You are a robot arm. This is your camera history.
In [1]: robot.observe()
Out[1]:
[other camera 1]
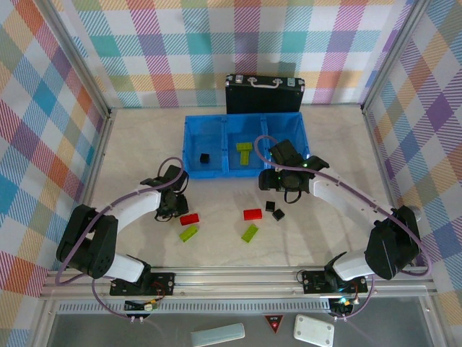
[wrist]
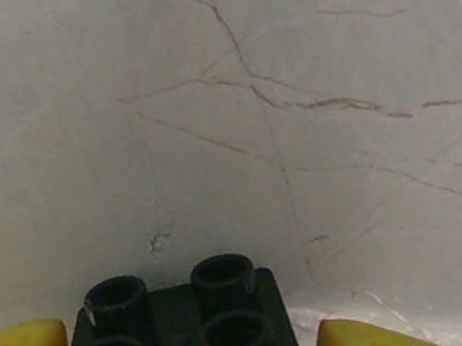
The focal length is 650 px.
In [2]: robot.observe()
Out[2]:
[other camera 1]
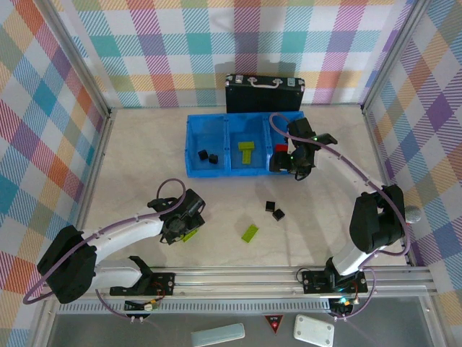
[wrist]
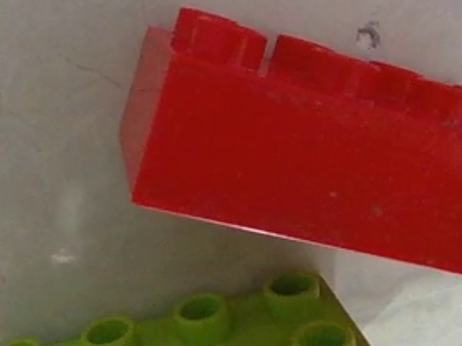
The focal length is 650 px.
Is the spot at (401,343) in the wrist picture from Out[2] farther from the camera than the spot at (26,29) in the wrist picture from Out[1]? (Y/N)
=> Y
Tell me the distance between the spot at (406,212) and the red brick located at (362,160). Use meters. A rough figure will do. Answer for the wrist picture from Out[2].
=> 0.01m
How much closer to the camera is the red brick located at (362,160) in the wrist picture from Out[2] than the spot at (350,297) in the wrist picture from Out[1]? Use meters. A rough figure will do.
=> 0.03m
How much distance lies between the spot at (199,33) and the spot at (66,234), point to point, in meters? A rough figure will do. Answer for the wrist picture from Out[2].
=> 0.05m
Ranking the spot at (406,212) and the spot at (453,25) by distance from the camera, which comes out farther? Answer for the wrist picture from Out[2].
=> The spot at (453,25)
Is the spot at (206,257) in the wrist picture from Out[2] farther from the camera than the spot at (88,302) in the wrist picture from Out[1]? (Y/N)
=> Y
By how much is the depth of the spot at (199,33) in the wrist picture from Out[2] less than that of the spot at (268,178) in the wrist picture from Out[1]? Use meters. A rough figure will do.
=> 0.02m
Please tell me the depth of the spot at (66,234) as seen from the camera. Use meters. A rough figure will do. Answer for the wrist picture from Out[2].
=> 0.11m
